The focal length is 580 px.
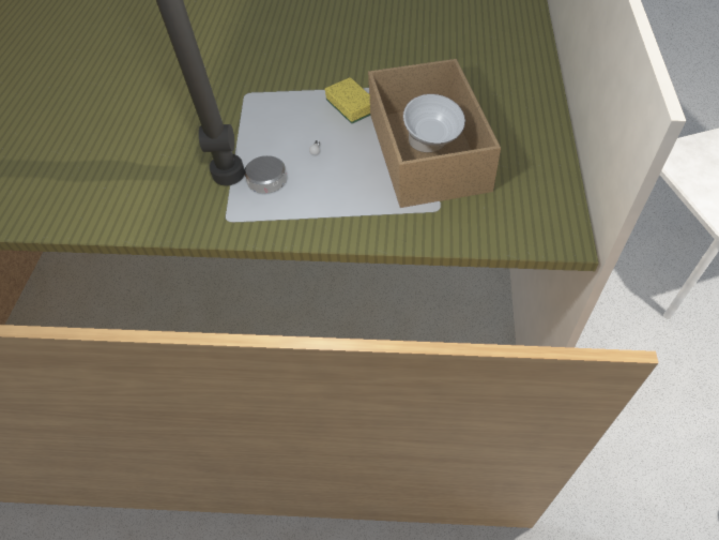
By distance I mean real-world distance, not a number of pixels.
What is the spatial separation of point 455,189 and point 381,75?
0.317 m

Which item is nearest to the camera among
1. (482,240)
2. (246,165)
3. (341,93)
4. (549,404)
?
(549,404)

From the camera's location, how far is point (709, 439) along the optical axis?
173.3 cm

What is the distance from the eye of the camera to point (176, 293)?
2.196 meters

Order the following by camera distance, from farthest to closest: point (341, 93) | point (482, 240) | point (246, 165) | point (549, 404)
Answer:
point (341, 93) > point (246, 165) > point (482, 240) > point (549, 404)

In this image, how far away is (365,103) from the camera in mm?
1334

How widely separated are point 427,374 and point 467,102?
63.4cm

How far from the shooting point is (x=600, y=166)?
109.8 cm

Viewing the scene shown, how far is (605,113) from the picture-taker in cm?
108.4

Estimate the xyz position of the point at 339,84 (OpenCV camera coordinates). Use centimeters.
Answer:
(-4.6, -44.2, 138.1)

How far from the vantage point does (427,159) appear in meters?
1.088

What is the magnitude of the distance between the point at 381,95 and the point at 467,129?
20.9 cm

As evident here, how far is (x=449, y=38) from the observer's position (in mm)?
1533

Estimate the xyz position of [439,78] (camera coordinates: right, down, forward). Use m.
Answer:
(0.181, -0.433, 1.299)

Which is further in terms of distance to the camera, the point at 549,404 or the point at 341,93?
the point at 341,93

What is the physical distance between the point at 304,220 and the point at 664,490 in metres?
1.354

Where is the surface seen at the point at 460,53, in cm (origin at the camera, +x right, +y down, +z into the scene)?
(26.4, -56.5, 149.0)

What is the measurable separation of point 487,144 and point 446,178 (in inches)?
4.42

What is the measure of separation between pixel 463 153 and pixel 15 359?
84.2 cm

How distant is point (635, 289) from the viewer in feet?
6.813

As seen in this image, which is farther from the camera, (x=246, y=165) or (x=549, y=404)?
(x=246, y=165)

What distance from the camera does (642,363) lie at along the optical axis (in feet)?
2.668

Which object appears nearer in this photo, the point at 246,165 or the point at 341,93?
the point at 246,165
